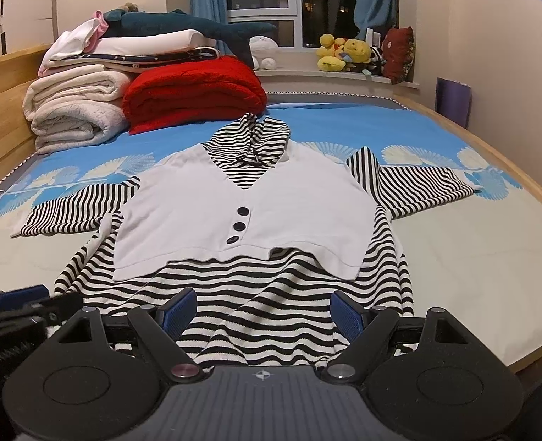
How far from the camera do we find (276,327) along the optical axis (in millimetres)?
291

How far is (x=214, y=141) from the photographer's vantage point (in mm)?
746

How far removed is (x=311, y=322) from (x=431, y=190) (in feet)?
1.432

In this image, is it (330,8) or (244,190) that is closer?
(244,190)

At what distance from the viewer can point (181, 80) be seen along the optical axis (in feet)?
2.792

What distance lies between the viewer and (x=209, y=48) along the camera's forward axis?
0.913 m

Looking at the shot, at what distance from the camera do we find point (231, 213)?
487 millimetres

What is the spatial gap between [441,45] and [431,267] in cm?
157.7

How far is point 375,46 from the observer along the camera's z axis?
149.6 cm

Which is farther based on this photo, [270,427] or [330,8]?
[330,8]

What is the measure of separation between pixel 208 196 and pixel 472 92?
4.977ft

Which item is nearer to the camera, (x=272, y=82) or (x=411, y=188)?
(x=411, y=188)

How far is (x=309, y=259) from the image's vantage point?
1.195ft

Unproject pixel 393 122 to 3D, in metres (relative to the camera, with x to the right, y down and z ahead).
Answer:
(0.517, -0.417, 0.979)

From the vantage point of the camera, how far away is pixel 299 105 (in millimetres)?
1134

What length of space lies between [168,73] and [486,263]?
1118 millimetres

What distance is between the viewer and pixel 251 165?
64.1 cm

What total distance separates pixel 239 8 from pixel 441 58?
5.250 feet

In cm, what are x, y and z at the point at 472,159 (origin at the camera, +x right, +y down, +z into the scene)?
(69.0, -21.8, 69.7)

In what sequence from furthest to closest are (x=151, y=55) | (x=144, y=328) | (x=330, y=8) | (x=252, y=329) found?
(x=330, y=8) > (x=151, y=55) > (x=252, y=329) > (x=144, y=328)

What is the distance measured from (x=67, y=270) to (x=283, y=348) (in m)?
0.327

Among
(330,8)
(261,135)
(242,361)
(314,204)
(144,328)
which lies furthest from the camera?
(330,8)

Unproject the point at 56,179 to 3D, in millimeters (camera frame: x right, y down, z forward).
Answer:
(-742, -153, 688)
